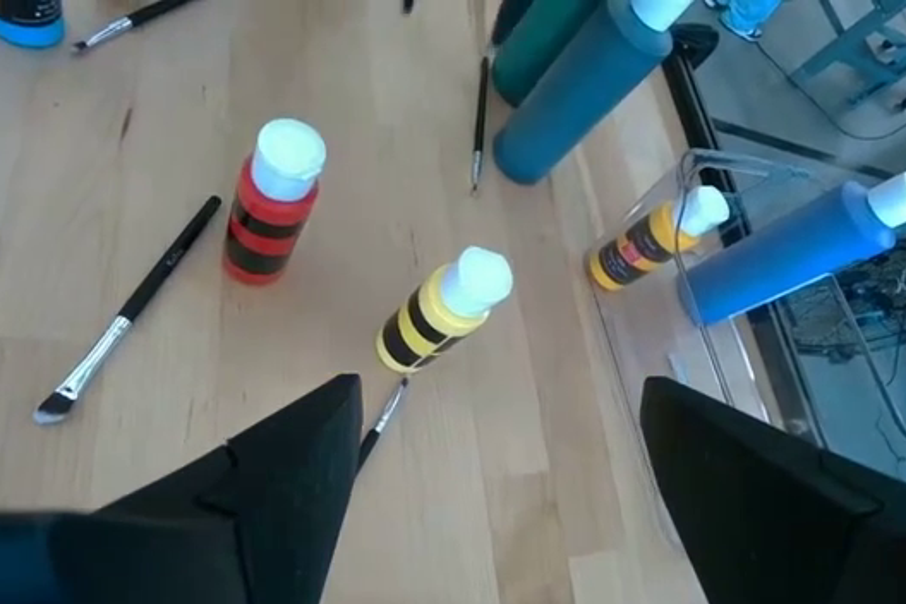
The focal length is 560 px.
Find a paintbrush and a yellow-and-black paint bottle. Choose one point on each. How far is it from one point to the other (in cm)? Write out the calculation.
Paintbrush: pixel (52, 412), depth ≈ 22.9 cm
Yellow-and-black paint bottle: pixel (445, 311), depth ≈ 25.4 cm
Gap in the image plane ≈ 16.7 cm
Depth gap = 25.4 − 22.9 = 2.5 cm
Total distance = √(gap in the image plane² + depth gap²) = √(16.7² + 2.5²) = 16.9 cm
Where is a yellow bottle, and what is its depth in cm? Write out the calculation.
Position in the image: (632, 256)
Opposite edges: (591, 276), (723, 198)
Size in the image = √((723 − 591)² + (276 − 198)²) = 153 px
Real size ≈ 10.3 cm
Distance = focal length × real size / size in the image = 560 × 10.3 / 153 = 37.7 cm
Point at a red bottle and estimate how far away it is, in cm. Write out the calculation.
Position in the image: (277, 182)
Opposite edges: (236, 190), (308, 214)
Size in the image = √((308 − 236)² + (214 − 190)²) = 76 px
Real size ≈ 3.1 cm
Distance = focal length × real size / size in the image = 560 × 3.1 / 76 = 22.8 cm
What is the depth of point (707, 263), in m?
0.440
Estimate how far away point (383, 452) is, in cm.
29.3
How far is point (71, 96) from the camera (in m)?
0.291
